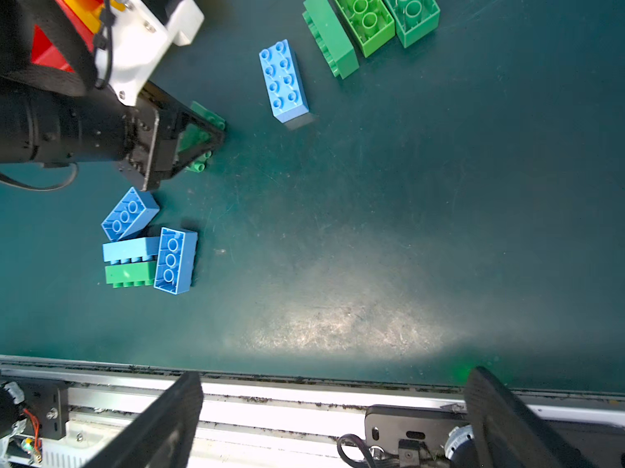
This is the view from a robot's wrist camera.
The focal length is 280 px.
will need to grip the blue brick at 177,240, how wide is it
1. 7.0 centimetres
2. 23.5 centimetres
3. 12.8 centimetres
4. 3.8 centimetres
4

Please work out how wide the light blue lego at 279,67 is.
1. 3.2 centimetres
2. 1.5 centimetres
1

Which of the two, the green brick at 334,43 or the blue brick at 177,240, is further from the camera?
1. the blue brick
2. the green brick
1

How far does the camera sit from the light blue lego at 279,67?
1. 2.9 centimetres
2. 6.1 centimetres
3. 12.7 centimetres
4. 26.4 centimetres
4

